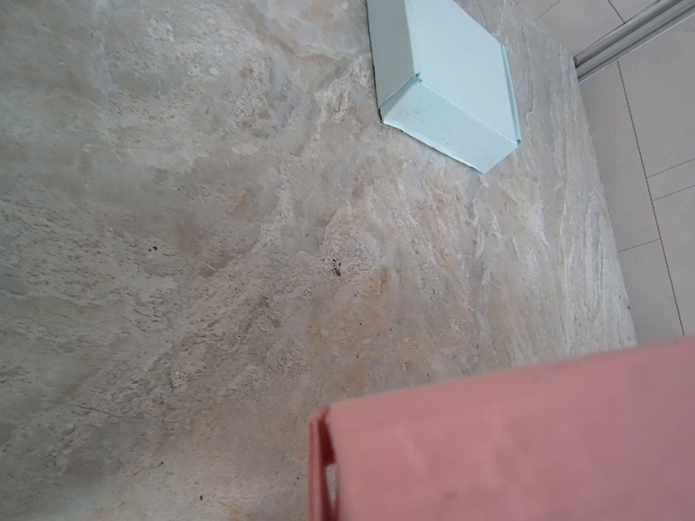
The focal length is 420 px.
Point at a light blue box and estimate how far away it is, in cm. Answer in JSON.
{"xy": [442, 71], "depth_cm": 33.3}
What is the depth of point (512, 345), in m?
0.41
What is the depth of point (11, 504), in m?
0.15
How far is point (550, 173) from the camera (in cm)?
54.9
